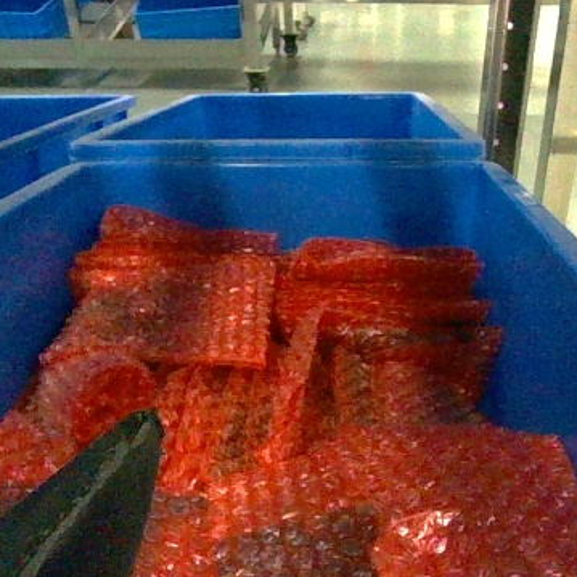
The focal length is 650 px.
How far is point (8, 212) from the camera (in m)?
0.40
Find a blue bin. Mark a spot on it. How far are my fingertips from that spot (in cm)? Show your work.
Where the fingertips would meet: at (415, 429), depth ≈ 10.1 cm
Blue bin: at (248, 127), depth ≈ 96.1 cm
Ahead = object depth - fingertip depth = 96.1 - 10.1 = 86.0 cm
Right of the fingertips ≈ -17.2 cm
Down from the fingertips ≈ -25.6 cm
Straight-line distance = √(ahead² + right² + down²) = √(86.0² + (-17.2)² + (-25.6)²) = 91.4 cm
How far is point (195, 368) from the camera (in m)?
0.37
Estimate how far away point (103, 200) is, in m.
0.53
